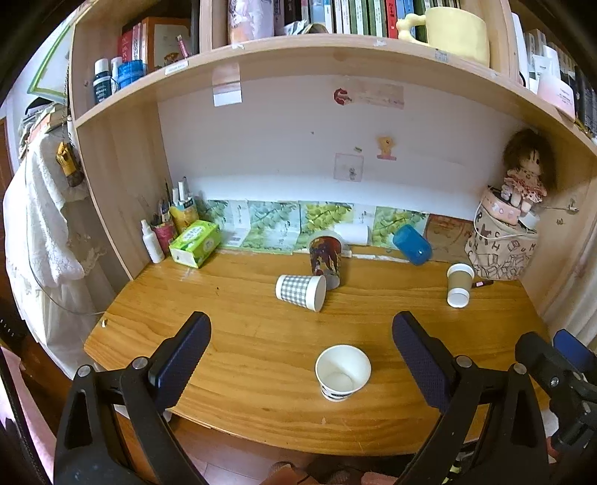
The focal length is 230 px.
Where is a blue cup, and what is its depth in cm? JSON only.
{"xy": [407, 240], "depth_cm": 55.6}
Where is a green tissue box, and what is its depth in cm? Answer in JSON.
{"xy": [191, 248], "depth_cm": 52.7}
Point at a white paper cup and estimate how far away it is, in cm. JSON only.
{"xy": [305, 292], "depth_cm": 41.5}
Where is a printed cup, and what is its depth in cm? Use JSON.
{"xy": [461, 275], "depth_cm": 41.8}
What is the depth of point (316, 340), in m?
0.39
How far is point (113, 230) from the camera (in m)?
0.44
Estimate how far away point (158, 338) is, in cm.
38.3
